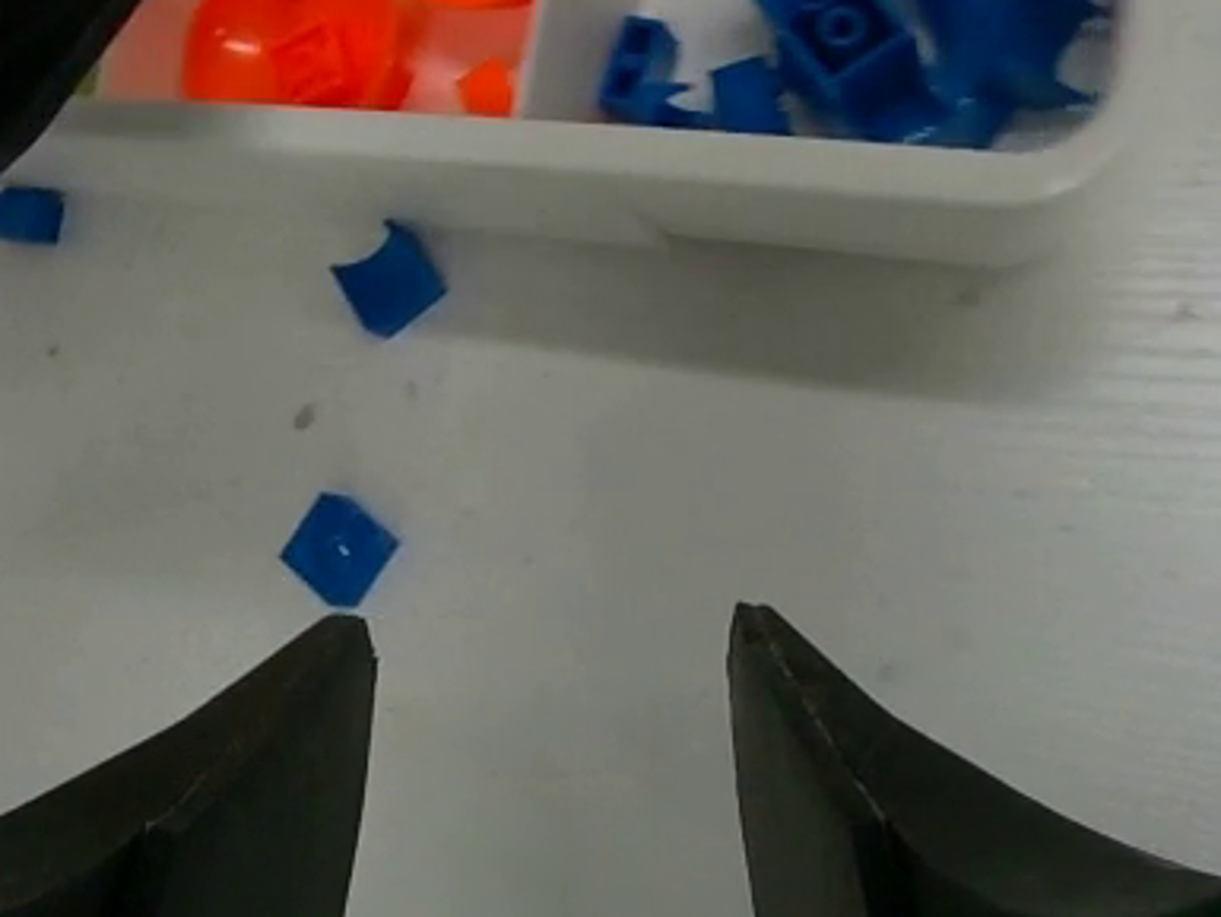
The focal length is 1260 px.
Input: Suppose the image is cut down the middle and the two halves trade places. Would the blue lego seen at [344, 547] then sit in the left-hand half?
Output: no
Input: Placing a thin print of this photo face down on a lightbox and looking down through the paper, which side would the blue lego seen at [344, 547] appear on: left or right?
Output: right
